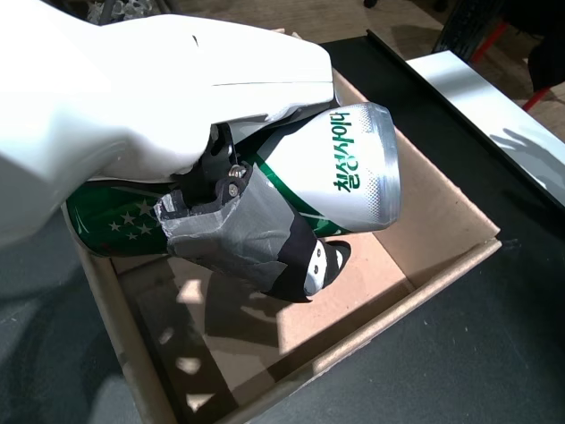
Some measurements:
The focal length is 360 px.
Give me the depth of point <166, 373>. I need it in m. 0.215 meters.
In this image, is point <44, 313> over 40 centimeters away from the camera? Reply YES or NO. NO.
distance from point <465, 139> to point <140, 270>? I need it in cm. 34.1 centimeters.
